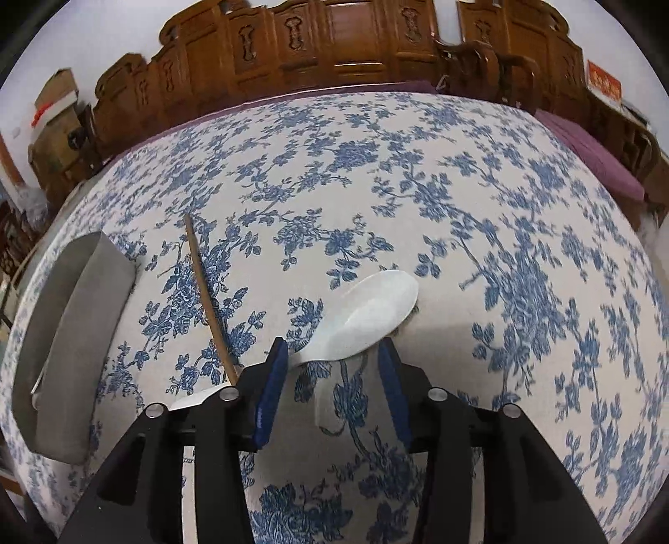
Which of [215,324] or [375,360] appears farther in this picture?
[215,324]

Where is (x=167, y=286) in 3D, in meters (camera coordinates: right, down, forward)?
(-0.133, 0.003, 0.176)

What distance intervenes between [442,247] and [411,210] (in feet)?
0.135

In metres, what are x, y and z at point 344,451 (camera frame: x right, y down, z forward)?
(0.005, 0.079, 0.102)

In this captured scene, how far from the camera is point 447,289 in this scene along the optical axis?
0.143 meters

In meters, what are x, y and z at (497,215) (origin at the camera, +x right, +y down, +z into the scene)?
(0.133, -0.054, 0.172)

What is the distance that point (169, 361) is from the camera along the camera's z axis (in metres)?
0.139

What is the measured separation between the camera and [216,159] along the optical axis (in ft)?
0.969

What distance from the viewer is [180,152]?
359 mm

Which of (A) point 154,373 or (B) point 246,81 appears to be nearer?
(A) point 154,373

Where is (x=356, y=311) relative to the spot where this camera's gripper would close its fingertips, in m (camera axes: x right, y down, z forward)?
(0.012, -0.021, 0.005)

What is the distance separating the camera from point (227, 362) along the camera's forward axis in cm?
13.2

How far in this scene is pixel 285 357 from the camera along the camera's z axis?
4.42 inches

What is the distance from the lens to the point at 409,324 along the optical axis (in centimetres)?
13.5

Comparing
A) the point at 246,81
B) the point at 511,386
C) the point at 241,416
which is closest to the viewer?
the point at 241,416

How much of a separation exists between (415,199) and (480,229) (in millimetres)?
57

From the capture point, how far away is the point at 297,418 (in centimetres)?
11.4

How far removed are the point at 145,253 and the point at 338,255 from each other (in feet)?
0.639

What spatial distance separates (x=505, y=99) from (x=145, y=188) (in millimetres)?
884

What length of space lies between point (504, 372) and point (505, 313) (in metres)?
0.037

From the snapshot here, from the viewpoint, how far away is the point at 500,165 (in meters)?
0.213

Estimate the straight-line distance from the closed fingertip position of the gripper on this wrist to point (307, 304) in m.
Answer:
0.035

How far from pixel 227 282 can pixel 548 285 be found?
22.5cm

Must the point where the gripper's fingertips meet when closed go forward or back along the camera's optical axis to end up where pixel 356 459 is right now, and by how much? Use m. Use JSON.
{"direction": "back", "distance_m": 0.030}

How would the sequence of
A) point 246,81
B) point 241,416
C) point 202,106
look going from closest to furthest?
1. point 241,416
2. point 246,81
3. point 202,106

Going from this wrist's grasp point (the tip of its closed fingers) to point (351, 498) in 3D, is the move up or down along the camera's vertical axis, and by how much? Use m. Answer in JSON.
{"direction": "down", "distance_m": 0.063}

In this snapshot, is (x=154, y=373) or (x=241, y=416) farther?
(x=154, y=373)
